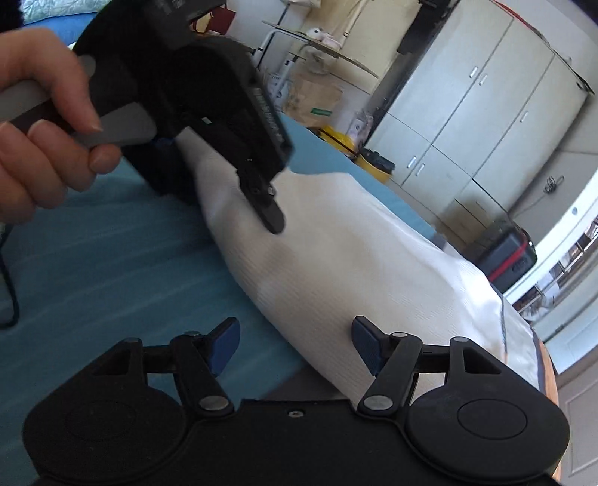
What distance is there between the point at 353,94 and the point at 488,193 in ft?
3.70

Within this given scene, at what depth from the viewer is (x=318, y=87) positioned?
133.8 cm

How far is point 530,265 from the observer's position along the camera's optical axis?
0.88 metres

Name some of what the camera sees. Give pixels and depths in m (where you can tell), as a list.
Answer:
- sweater (355, 254)
- yellow bin (374, 161): 1.411 m

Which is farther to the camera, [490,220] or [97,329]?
[490,220]

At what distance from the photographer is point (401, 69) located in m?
1.36

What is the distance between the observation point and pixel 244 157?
165 mm

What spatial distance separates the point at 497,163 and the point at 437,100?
56.1 centimetres

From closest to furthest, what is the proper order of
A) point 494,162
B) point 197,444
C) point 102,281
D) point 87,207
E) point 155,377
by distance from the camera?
point 197,444, point 155,377, point 102,281, point 87,207, point 494,162

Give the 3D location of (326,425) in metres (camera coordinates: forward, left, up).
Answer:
(0.050, -0.007, -0.034)

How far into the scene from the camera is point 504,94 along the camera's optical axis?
110.1 cm

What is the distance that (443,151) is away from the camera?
4.868 feet

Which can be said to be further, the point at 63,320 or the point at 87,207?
the point at 87,207

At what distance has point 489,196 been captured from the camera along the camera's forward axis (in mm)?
1490

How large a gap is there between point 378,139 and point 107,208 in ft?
5.71

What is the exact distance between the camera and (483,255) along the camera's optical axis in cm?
99.5

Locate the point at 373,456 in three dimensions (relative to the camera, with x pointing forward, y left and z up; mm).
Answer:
(42, -15, -37)

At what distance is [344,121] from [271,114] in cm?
186.3
